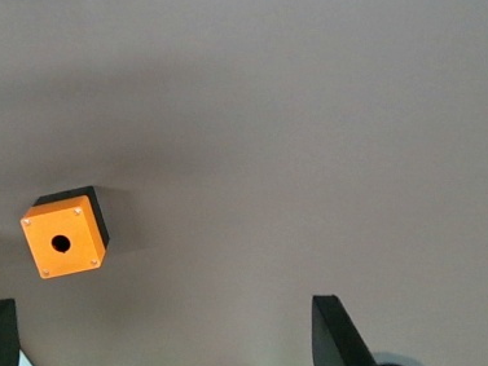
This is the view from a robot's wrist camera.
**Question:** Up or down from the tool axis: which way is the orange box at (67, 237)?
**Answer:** down

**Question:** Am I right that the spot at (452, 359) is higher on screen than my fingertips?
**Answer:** no

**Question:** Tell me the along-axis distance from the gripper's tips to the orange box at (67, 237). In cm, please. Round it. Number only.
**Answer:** 39

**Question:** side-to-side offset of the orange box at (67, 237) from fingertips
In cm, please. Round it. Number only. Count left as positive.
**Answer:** 13

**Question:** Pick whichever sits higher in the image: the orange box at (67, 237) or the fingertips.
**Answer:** the orange box at (67, 237)

